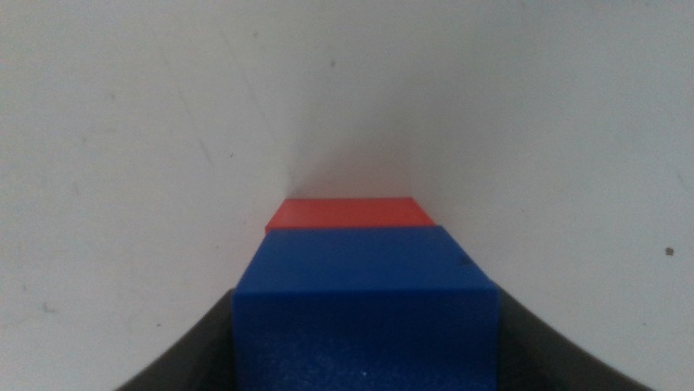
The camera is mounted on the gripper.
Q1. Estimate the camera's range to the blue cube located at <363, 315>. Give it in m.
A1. 0.10m

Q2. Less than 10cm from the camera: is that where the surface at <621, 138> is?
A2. No

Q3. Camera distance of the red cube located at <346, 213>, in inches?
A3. 7in

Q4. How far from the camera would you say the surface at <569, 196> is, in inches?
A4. 8in

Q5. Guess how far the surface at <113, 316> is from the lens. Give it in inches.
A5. 8in

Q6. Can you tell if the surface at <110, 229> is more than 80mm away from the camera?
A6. Yes

